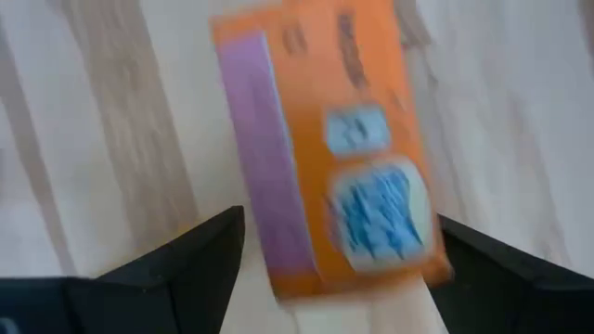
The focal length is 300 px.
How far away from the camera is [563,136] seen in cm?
18.1

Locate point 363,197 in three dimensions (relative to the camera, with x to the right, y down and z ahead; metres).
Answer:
(0.015, 0.006, 0.069)

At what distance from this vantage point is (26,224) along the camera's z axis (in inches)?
7.57

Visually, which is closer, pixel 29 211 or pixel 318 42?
pixel 318 42

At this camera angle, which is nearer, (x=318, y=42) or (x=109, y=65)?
(x=318, y=42)

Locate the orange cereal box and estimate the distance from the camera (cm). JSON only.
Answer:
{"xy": [333, 147], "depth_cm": 6.9}

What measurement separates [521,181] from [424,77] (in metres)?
0.087

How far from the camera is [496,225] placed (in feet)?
0.605

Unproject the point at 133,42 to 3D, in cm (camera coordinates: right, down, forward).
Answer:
(-10.2, -7.8, 18.5)

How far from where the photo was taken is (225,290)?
87mm

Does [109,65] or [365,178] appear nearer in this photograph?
[365,178]

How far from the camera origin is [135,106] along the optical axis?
18.7 cm

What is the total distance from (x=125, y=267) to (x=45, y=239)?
7.12 inches

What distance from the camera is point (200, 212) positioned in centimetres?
18.9

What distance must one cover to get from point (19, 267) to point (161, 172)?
0.113m

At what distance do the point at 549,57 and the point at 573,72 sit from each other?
16 millimetres

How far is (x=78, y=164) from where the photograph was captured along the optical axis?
0.622 feet

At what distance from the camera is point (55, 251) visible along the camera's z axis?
193mm
